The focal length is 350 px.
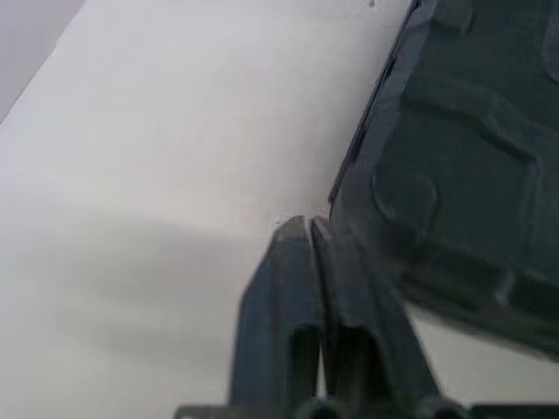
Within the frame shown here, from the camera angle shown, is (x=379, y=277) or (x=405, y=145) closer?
(x=379, y=277)

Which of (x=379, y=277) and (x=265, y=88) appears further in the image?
(x=265, y=88)

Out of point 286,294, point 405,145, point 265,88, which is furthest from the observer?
point 265,88

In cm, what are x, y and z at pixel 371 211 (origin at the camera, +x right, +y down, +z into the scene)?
(3.2, 0.0, 11.9)

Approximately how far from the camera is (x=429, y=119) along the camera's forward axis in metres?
0.137

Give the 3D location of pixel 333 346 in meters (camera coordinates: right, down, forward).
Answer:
(0.010, 0.025, 0.064)

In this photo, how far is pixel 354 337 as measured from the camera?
0.061 meters

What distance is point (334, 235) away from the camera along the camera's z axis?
0.079m

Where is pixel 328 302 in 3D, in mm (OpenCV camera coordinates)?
(9, 17, 65)

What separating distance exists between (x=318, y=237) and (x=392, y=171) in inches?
2.24

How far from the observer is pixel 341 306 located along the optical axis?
0.205 feet

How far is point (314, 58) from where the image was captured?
223 millimetres

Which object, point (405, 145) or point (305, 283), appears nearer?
point (305, 283)

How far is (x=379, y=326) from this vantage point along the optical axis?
61mm

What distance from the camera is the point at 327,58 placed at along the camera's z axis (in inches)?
8.81

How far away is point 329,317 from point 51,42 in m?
0.259

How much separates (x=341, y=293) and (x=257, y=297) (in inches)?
0.62

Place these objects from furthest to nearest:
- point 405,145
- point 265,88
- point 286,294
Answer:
point 265,88
point 405,145
point 286,294

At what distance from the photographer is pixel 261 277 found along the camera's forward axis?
0.068 meters

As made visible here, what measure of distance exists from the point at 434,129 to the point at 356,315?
99 mm

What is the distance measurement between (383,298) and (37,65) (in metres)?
0.260

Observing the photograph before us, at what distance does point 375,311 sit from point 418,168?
3.00 inches

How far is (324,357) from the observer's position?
0.065 m
